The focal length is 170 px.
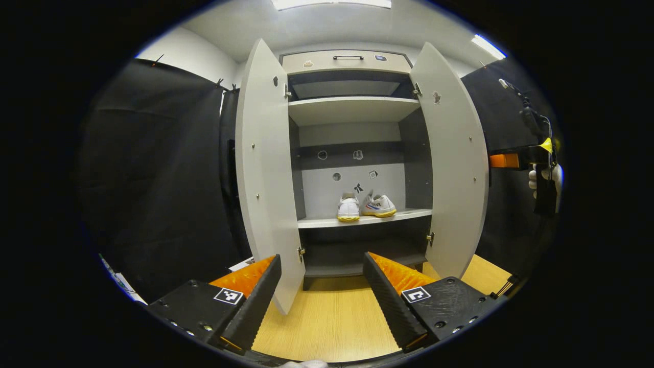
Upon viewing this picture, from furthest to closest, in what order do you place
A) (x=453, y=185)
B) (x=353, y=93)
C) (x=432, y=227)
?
(x=353, y=93), (x=432, y=227), (x=453, y=185)

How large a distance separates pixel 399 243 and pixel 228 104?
1427 millimetres

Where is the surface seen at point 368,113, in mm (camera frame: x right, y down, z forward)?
(163, -318, 566)

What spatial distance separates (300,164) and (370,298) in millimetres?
714

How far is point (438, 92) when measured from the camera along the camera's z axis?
0.32 meters

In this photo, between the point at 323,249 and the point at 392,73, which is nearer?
the point at 392,73

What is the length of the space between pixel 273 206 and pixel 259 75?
32.2cm

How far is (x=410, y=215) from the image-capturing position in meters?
0.48

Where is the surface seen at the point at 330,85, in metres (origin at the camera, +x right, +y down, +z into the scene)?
(0.019, -0.465, 0.548)

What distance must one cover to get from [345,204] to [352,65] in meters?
0.54

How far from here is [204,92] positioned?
65.4cm

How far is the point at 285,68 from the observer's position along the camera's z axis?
1.403 feet

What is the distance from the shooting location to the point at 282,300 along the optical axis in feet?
0.94

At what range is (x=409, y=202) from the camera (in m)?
0.68

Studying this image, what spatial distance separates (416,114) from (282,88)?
481 millimetres

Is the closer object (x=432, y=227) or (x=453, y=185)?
(x=453, y=185)

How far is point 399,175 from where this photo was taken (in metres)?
0.74

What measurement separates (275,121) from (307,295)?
2.376ft

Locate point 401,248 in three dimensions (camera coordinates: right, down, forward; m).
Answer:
(0.331, 0.312, 0.612)

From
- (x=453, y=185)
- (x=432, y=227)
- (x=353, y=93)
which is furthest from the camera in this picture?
(x=353, y=93)

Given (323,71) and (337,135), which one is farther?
(337,135)

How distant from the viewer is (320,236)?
2.560 feet

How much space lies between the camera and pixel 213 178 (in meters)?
0.81
